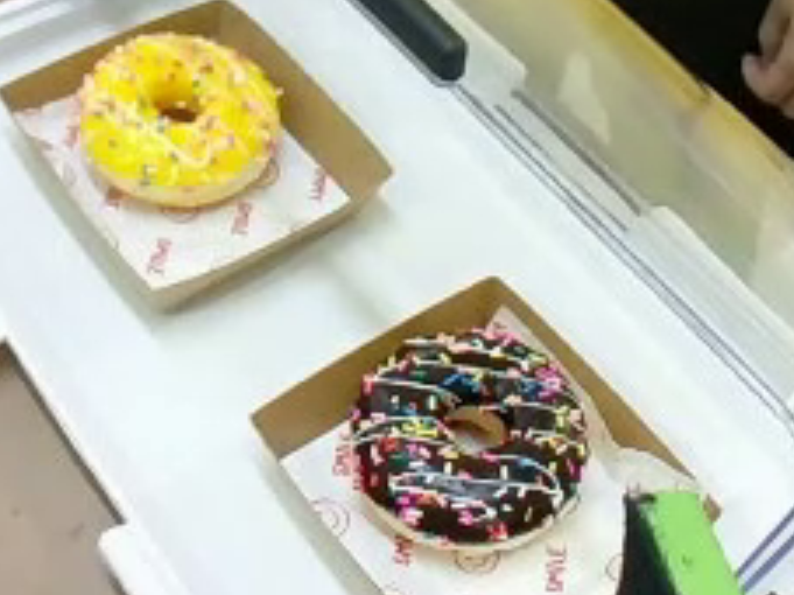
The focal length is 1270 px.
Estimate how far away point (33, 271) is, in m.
0.54
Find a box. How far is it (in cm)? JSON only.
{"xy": [316, 120], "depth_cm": 60.0}
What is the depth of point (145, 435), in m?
0.49
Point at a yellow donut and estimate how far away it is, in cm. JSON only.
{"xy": [176, 117], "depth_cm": 58.5}
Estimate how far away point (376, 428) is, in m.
0.47
